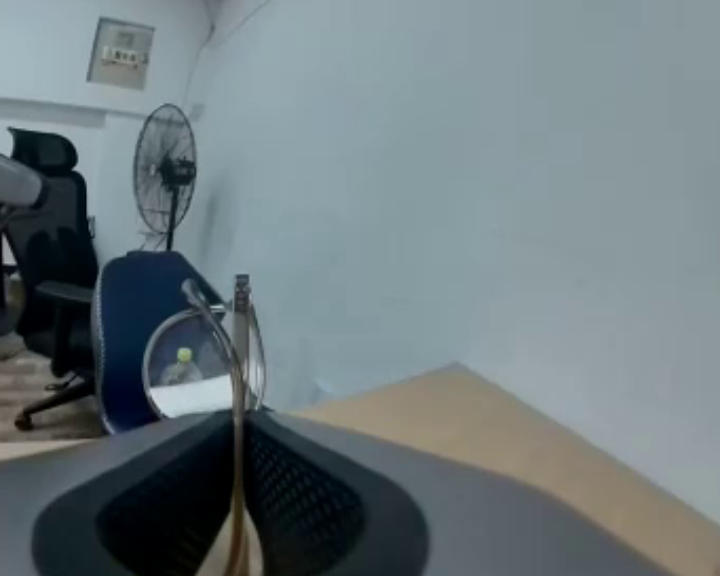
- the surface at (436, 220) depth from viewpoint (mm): 804
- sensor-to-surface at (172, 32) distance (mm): 1668
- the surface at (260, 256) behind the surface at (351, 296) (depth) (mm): 380
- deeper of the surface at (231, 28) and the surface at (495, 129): surface at (231, 28)
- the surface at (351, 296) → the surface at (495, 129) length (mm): 597
